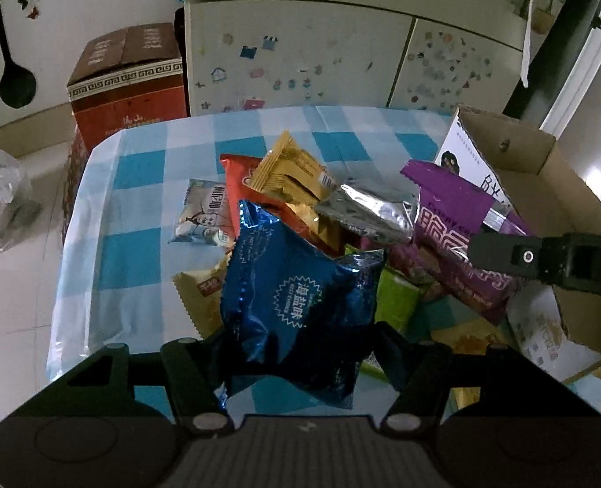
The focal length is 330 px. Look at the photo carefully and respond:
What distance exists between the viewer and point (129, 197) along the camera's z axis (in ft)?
0.930

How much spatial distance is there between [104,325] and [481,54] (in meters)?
0.574

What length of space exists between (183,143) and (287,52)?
0.519ft

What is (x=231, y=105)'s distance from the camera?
0.373 meters

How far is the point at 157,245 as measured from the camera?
0.256 m

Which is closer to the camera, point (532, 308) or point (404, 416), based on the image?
point (404, 416)

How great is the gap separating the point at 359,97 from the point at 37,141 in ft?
2.964

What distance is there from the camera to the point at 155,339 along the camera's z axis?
0.687 ft

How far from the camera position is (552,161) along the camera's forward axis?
353 mm

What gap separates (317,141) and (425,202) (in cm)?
21.3

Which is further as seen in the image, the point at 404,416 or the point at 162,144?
the point at 162,144

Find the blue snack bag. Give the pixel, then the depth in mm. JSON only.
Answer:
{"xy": [295, 296], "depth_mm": 116}

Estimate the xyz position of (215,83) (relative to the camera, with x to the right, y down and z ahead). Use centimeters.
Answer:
(-10.0, -18.8, 34.1)

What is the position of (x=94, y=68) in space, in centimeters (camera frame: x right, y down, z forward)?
(-35.2, -30.0, 41.6)

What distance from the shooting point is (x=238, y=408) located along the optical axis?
0.188m

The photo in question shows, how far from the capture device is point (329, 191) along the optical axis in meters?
0.253

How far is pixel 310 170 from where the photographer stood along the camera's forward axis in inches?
10.05

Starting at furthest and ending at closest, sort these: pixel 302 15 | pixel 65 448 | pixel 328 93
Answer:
pixel 328 93, pixel 302 15, pixel 65 448
